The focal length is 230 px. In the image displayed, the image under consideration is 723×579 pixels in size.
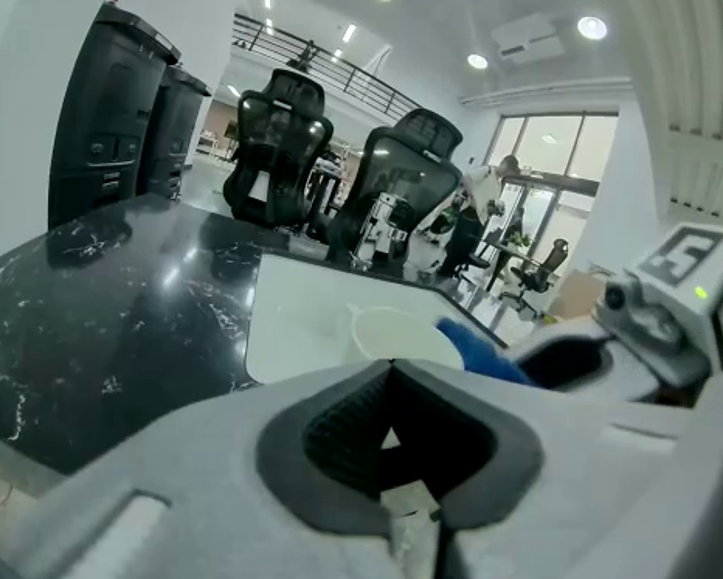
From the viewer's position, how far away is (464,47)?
11.273 ft

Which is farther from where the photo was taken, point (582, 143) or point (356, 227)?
point (582, 143)

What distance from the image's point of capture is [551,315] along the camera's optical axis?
3.194 m

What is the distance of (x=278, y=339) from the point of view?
0.770 feet

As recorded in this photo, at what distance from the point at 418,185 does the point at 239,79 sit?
17.857ft

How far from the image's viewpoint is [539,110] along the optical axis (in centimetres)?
372.8

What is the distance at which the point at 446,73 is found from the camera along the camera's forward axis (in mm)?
4229

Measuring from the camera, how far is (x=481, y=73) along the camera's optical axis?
13.395ft

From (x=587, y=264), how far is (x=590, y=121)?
3.411 metres

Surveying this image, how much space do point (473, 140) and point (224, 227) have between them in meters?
6.989

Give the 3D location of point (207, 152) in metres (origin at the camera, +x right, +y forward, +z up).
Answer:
(-3.694, 4.422, 2.981)

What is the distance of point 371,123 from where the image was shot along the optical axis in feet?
15.972

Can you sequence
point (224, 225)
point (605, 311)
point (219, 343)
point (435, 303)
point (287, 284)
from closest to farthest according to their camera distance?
point (605, 311)
point (219, 343)
point (287, 284)
point (224, 225)
point (435, 303)

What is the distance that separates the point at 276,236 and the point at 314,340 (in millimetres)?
320

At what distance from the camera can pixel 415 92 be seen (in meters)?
4.648

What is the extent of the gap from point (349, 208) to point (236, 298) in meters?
0.865

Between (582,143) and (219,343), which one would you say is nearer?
(219,343)

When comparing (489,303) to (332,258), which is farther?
(489,303)

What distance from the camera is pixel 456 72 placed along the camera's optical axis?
163.92 inches

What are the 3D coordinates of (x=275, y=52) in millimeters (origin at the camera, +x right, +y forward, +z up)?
(-2059, 3373, 4909)

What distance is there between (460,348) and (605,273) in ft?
15.156

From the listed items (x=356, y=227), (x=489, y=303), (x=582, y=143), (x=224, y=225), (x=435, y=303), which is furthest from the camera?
(x=582, y=143)

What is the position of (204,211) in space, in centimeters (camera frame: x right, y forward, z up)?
(-33.9, 43.9, 15.2)
